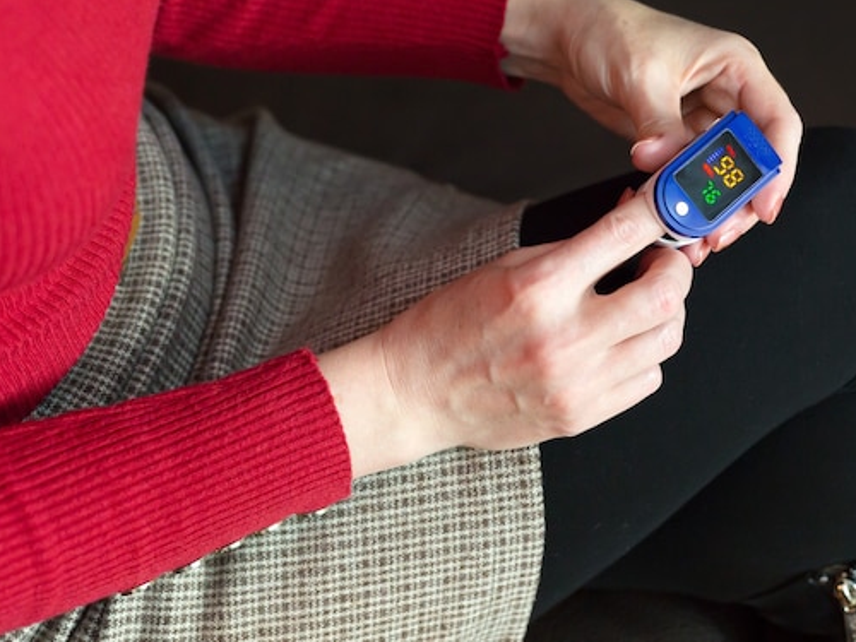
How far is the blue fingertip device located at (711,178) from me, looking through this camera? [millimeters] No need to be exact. 690
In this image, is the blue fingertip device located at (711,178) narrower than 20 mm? No.
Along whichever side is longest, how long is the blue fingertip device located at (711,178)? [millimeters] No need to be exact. 54
